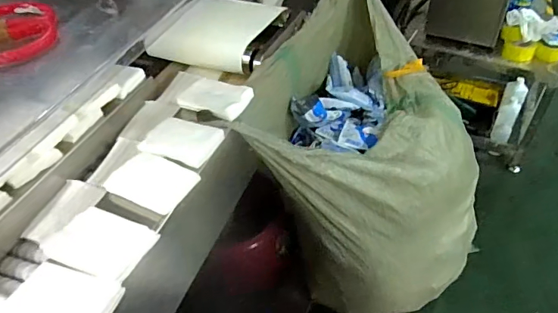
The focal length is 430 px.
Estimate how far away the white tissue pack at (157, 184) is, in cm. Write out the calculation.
Edges: (102, 186), (199, 178)
Physical span ≈ 12.8 cm
Span in pixels = √((199 − 102)² + (186 − 178)²) = 97 px
Distance from the camera = focal length × physical span ÷ span in pixels = 430 × 12.8 ÷ 97 = 56.7 cm
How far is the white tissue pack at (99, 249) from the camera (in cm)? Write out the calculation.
Edges: (40, 248), (158, 234)
Physical span ≈ 13.6 cm
Span in pixels = √((158 − 40)² + (248 − 234)²) = 119 px
Distance from the camera = focal length × physical span ÷ span in pixels = 430 × 13.6 ÷ 119 = 49.1 cm
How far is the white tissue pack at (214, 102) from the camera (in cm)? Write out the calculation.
Edges: (184, 89), (246, 107)
Physical span ≈ 10.3 cm
Span in pixels = √((246 − 184)² + (107 − 89)²) = 65 px
Distance from the camera = focal length × physical span ÷ span in pixels = 430 × 10.3 ÷ 65 = 68.1 cm
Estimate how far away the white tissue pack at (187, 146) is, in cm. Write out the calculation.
Edges: (138, 146), (225, 134)
Physical span ≈ 12.7 cm
Span in pixels = √((225 − 138)² + (146 − 134)²) = 88 px
Distance from the camera = focal length × physical span ÷ span in pixels = 430 × 12.7 ÷ 88 = 62.1 cm
